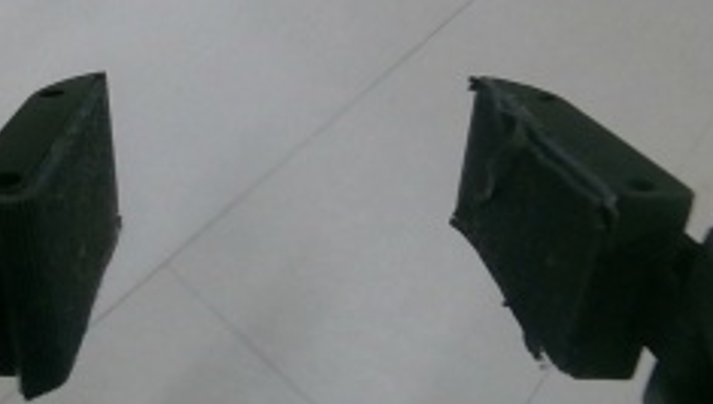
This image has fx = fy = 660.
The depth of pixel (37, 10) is 21 cm.
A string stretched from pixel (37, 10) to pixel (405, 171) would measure 13 cm.
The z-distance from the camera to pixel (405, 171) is 21 cm.
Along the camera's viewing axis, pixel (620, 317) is 9 cm out.
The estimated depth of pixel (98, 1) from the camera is 22 cm.
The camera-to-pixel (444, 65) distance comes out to 24 cm.
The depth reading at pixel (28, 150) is 8 cm.
